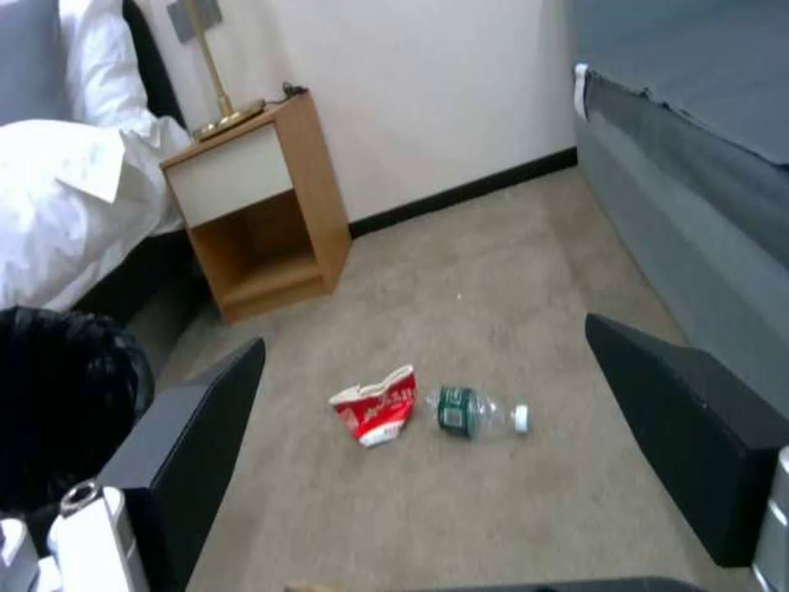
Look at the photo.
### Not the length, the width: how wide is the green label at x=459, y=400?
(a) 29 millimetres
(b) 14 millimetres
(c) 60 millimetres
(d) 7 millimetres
c

